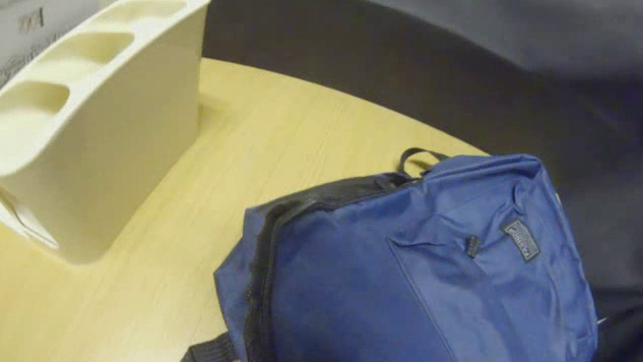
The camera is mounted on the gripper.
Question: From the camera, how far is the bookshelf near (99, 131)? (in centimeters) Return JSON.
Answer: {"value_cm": 20.0}

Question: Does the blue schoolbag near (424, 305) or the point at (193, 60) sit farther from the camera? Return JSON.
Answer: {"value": "point at (193, 60)"}

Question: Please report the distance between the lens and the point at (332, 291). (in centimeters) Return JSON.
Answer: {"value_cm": 23.7}

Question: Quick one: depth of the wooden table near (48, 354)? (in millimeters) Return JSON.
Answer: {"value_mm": 172}

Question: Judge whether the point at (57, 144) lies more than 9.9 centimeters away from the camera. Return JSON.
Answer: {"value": true}

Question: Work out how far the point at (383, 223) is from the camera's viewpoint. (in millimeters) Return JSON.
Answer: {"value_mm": 275}

